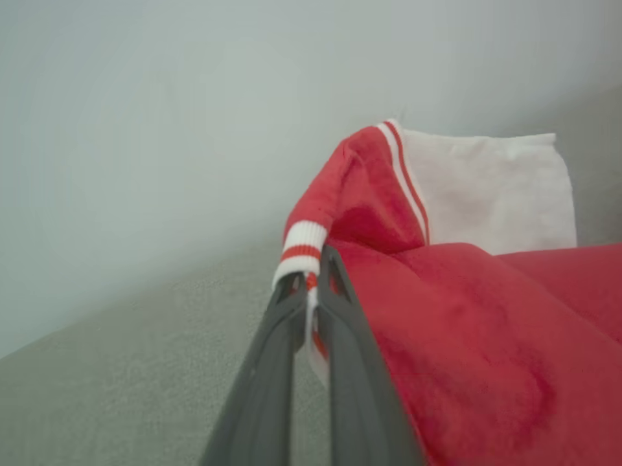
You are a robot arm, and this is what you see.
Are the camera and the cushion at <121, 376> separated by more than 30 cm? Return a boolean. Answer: false
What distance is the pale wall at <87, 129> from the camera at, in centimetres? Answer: about 33.4 cm
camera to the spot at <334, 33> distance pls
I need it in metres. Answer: about 0.376 m
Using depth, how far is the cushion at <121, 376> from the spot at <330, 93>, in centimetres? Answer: about 38.1 cm
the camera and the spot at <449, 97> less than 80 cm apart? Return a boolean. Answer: true
